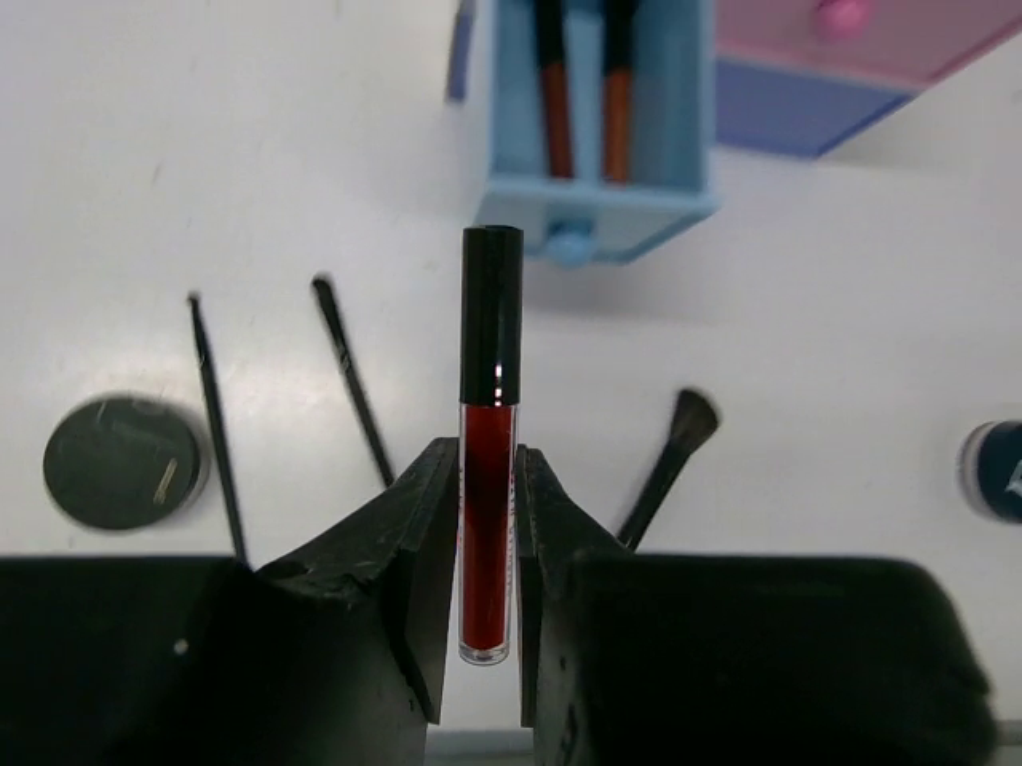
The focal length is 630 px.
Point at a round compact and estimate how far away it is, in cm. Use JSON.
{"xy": [125, 463], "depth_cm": 27.4}
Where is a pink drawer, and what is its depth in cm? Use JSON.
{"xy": [911, 40], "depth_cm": 26.6}
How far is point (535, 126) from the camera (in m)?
0.256
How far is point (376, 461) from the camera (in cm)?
31.9
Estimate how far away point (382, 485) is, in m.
0.320
